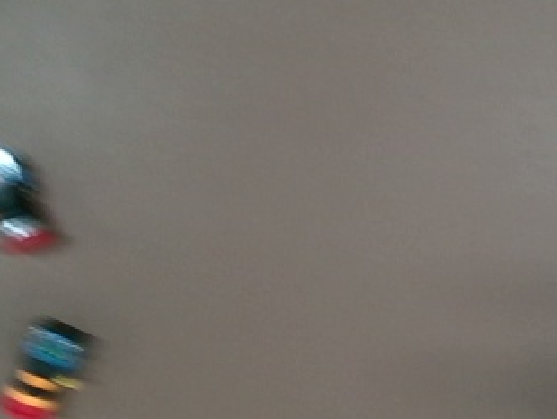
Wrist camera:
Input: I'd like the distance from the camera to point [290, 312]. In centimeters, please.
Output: 57.5 cm
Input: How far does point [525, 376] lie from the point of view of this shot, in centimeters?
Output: 57.5 cm
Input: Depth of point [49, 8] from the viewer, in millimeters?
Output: 562 mm
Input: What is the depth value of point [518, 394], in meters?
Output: 0.576 m
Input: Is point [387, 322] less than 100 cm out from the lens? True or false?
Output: true
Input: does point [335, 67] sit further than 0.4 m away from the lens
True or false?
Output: true
